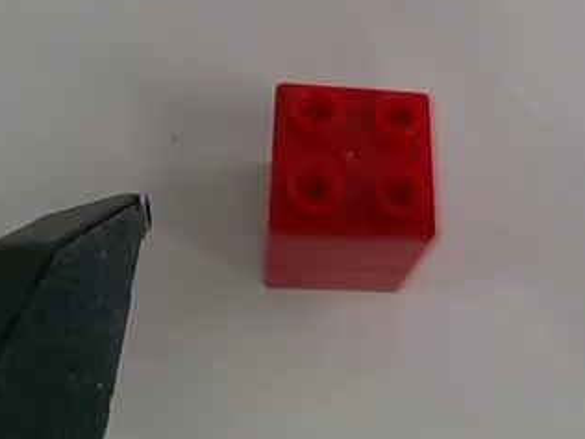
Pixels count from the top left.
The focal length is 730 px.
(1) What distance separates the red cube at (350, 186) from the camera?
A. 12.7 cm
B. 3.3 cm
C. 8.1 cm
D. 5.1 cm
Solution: A
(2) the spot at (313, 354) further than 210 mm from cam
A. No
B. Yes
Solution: A
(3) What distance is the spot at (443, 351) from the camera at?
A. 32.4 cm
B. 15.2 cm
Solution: B
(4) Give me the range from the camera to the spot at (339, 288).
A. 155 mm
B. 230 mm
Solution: A
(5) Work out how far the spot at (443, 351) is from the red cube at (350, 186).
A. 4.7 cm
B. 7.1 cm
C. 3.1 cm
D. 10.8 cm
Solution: A
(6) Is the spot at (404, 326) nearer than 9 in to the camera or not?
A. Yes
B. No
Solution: A
